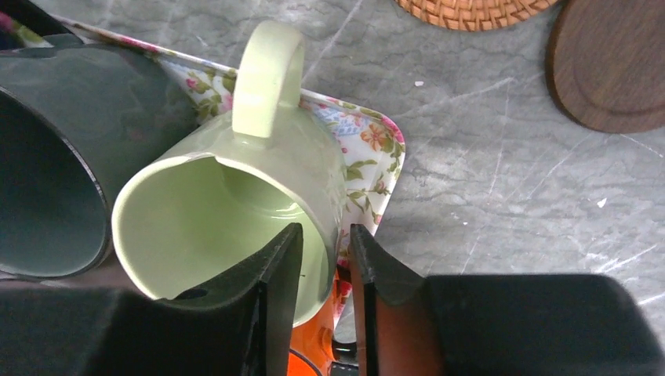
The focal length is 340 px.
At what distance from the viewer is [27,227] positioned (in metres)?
0.158

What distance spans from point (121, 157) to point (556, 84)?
19.9cm

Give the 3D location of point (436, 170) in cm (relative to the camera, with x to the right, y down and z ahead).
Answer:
(5.8, -1.0, 20.3)

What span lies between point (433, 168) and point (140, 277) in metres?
0.160

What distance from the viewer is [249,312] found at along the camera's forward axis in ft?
0.217

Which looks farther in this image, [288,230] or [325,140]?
[325,140]

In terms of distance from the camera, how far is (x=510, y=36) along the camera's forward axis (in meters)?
0.164

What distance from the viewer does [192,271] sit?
0.531ft

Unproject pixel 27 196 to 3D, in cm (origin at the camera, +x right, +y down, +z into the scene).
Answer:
(-15.0, 0.5, 16.2)

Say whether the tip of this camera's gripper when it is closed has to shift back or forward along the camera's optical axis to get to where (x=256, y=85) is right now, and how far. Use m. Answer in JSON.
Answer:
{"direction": "back", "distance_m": 0.043}

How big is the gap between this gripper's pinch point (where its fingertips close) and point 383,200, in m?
0.057

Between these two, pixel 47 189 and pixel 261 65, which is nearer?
pixel 261 65

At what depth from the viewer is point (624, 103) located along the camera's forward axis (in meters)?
0.168

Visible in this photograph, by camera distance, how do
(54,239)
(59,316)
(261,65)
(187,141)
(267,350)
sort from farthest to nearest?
(54,239) → (187,141) → (261,65) → (267,350) → (59,316)

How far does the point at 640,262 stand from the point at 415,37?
0.210m

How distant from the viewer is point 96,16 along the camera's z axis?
0.585 ft

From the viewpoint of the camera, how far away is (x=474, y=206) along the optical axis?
213mm

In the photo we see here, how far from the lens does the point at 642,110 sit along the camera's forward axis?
16.9 cm

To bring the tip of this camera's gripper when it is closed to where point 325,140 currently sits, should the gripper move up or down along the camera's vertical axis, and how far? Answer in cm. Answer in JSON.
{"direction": "up", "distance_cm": 4.1}

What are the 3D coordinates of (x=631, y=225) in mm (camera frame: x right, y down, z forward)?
(182, 25, 209)

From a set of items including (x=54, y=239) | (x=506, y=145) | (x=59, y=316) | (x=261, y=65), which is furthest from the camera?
(x=506, y=145)

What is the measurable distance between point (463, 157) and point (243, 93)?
0.137 meters

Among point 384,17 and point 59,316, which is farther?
point 384,17

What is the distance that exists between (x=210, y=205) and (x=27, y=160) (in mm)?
86

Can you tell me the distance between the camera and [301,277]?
15.5 cm

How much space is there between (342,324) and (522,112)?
207mm

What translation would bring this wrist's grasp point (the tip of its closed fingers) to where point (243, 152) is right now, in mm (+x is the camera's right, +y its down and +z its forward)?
(-26, -30, -35)
